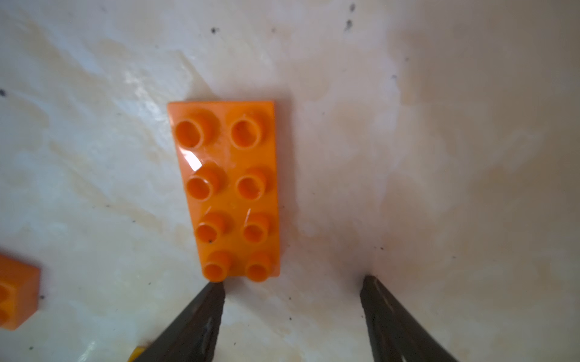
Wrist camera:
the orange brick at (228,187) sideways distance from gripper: Left by 2.3cm
